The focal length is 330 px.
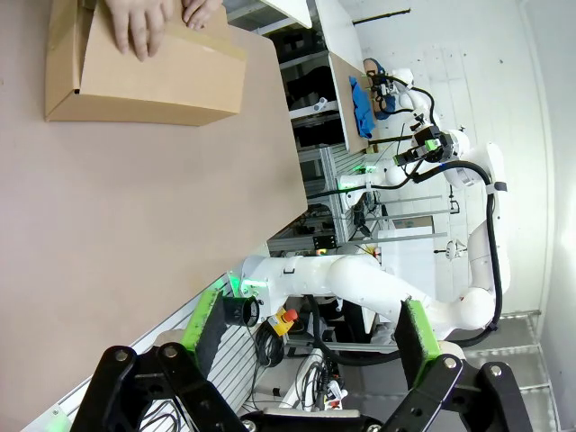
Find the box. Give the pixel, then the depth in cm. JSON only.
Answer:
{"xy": [143, 76], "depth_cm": 39.8}

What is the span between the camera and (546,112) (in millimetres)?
2140

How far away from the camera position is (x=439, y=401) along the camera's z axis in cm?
7.3

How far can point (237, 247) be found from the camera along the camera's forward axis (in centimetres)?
74.1

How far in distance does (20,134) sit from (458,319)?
87.5 cm

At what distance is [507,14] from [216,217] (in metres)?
3.164

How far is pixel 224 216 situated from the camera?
0.713m

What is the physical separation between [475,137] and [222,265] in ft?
8.816

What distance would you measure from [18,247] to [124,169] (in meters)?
0.222

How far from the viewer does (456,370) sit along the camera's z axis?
0.083 meters

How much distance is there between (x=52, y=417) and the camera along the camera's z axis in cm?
39.3

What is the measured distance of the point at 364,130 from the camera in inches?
75.59

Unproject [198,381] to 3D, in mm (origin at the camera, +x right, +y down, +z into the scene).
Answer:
(-25, 45, 82)

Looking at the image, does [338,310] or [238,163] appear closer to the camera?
[238,163]

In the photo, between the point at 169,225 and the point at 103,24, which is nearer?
the point at 103,24

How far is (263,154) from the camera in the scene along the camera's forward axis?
0.877 m

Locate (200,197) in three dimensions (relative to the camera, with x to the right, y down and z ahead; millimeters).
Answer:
(-180, -48, 650)
